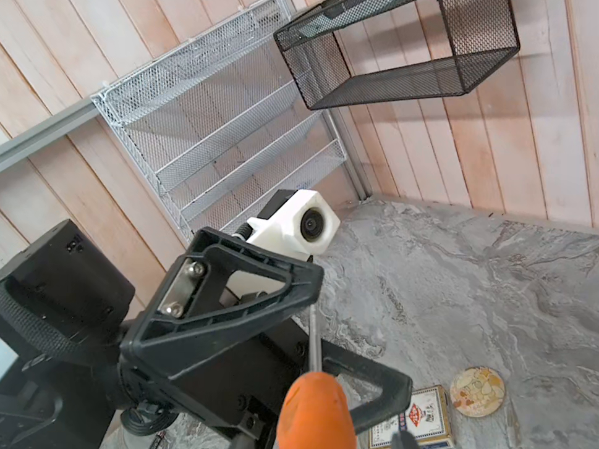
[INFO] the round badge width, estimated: 5.7 centimetres
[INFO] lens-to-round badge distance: 45.3 centimetres
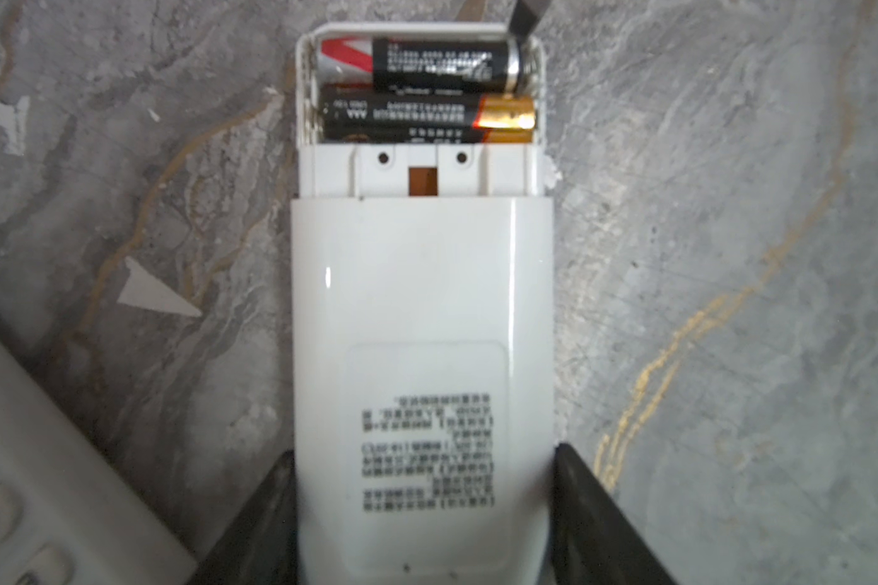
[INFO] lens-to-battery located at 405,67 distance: 8.6 centimetres
